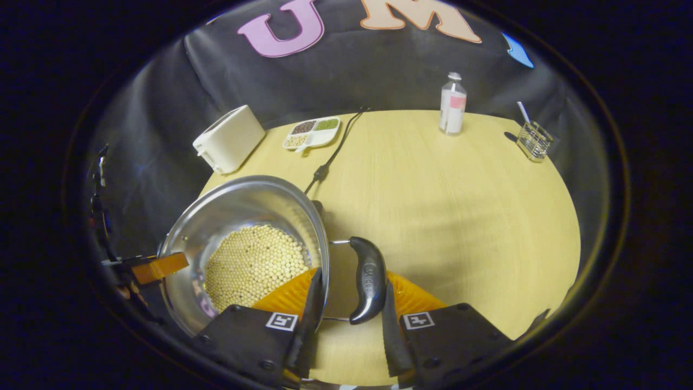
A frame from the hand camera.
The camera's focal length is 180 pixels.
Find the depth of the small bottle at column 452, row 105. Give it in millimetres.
300 mm
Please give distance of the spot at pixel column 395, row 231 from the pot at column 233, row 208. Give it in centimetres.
26.1 cm
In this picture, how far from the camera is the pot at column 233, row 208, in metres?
0.235 m
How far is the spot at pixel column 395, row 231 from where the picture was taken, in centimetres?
25.9 cm
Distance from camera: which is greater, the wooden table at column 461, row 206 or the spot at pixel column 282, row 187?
the wooden table at column 461, row 206
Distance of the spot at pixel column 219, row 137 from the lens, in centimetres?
35.7 cm
